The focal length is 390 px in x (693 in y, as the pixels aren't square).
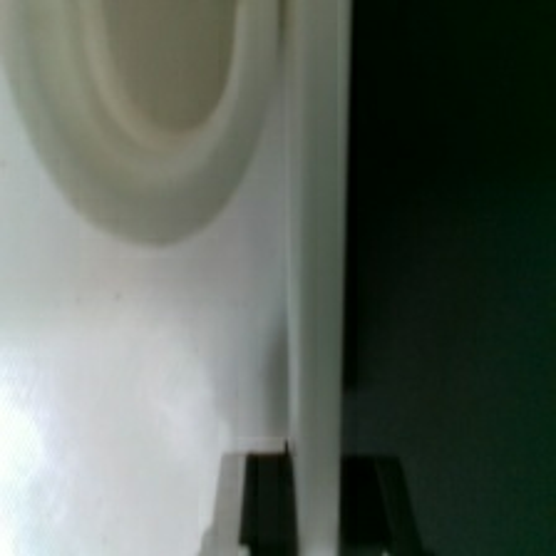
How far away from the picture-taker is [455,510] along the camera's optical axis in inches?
4.63

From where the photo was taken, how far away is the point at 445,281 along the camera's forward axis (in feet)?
0.337

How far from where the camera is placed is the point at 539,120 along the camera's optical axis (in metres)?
0.096

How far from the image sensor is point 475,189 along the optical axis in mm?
98

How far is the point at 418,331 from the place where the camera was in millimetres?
105

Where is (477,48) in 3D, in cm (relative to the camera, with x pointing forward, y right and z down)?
(9.2, 4.6, -3.0)

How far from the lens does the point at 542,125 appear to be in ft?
0.315

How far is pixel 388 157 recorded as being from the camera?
3.76 inches

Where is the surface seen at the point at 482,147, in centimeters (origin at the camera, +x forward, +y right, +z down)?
(9.6, 4.9, -1.7)

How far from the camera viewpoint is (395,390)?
108mm

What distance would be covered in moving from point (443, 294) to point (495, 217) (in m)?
0.017

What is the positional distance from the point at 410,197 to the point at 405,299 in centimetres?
1.5

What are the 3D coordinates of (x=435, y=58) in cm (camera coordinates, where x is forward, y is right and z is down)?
(9.2, 3.6, -2.8)

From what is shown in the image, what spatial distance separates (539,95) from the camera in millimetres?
95

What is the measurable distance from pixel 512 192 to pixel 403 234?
0.028m
